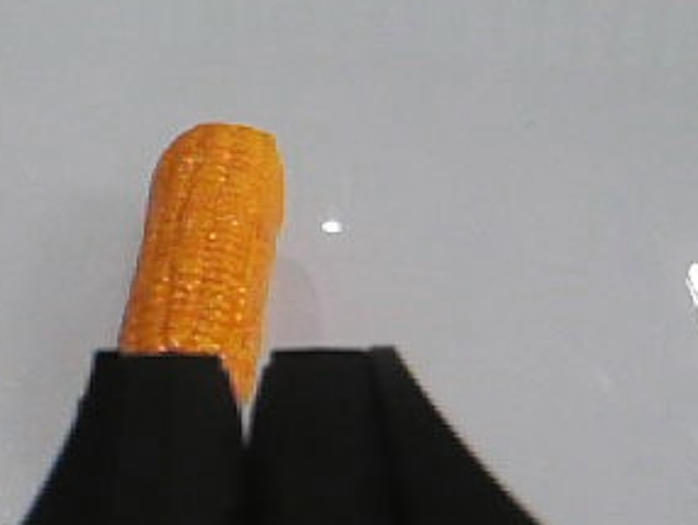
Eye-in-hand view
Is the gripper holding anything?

It doesn't appear to be; the jaws are nearly closed and just overlap the lower end of the corn in view.

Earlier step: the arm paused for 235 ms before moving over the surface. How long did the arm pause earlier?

235 ms

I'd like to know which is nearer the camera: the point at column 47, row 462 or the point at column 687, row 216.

the point at column 47, row 462

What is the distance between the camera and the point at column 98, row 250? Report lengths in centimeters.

40.7 centimeters

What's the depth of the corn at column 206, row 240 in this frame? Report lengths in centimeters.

34.2 centimeters

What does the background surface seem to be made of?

Some smooth, shiny material

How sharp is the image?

Slightly soft and grainy

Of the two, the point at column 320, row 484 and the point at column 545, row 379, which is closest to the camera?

the point at column 320, row 484

